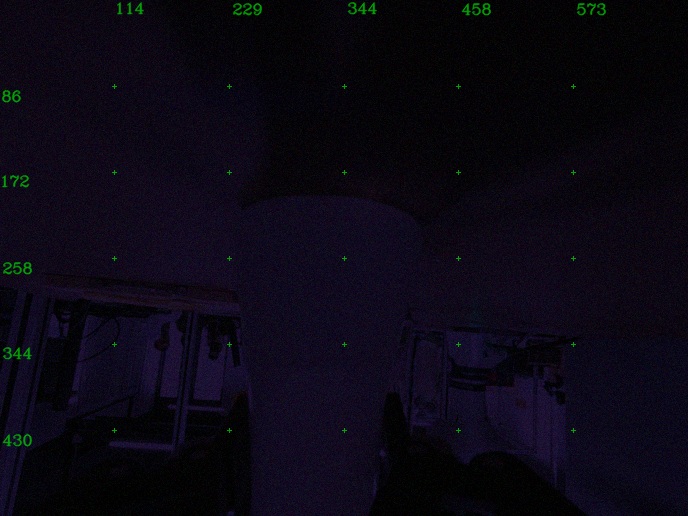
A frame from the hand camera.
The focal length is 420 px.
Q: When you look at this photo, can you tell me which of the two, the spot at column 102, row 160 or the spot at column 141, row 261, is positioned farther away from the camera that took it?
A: The spot at column 141, row 261
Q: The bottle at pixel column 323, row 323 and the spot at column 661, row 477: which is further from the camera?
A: The spot at column 661, row 477
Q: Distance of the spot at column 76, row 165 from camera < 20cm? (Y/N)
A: Y
